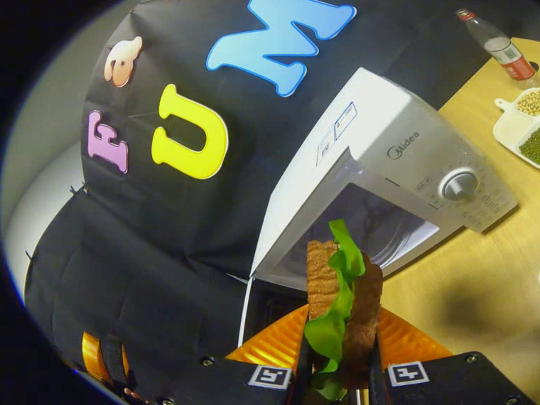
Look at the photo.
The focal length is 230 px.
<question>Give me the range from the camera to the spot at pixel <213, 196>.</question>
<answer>The depth is 777 mm.</answer>
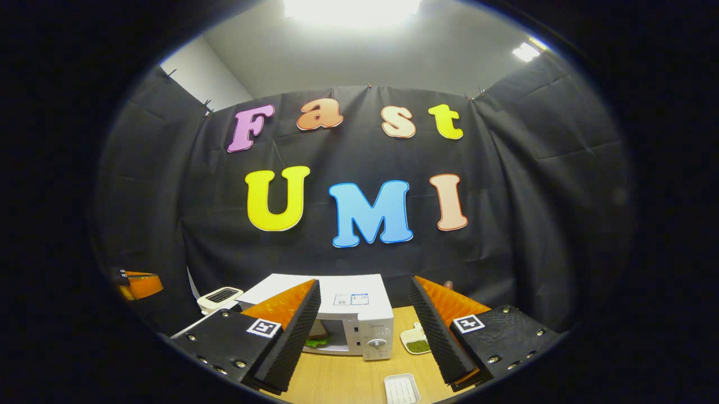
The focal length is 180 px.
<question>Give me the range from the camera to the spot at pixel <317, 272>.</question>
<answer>The depth is 694 mm.</answer>
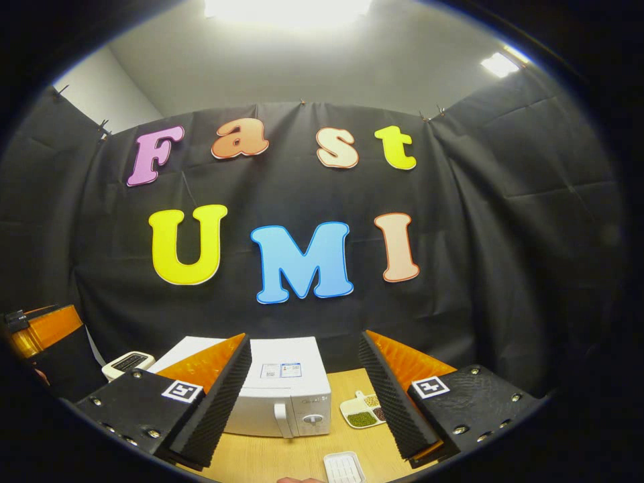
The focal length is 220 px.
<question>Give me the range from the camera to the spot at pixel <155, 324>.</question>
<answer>The depth is 552 mm.</answer>
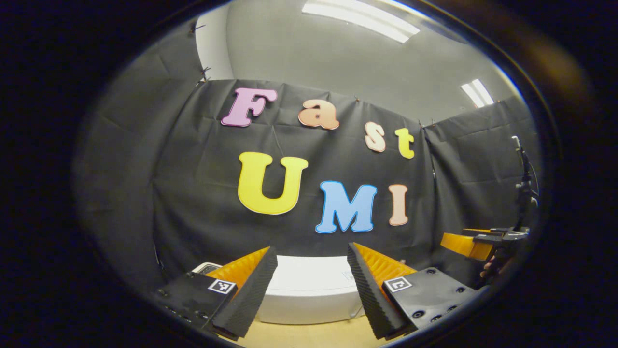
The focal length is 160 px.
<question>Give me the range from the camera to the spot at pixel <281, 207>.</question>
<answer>The depth is 716 mm.</answer>
